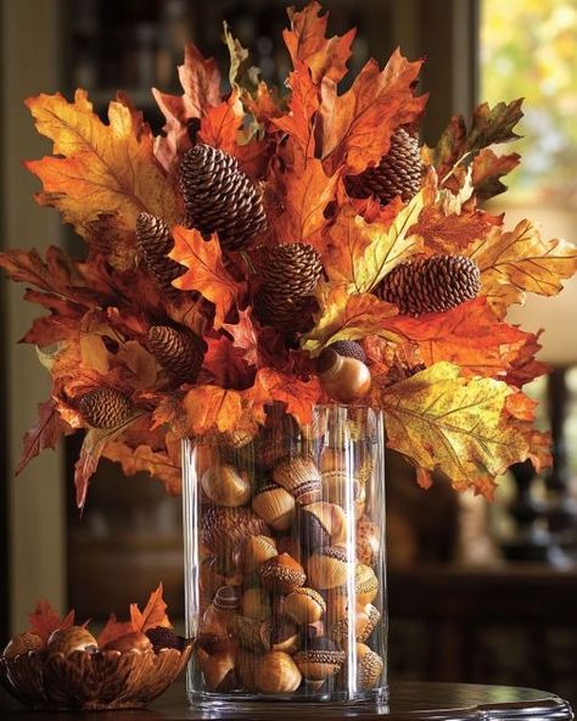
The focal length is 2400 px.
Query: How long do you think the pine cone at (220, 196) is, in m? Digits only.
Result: 0.09
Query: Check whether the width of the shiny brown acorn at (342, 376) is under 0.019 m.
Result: nope
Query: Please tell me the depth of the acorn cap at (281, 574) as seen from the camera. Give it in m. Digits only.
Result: 1.97
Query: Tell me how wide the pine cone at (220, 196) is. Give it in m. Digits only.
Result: 0.06
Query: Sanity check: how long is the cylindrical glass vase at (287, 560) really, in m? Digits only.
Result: 0.23
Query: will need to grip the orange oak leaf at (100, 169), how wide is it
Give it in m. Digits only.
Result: 0.11
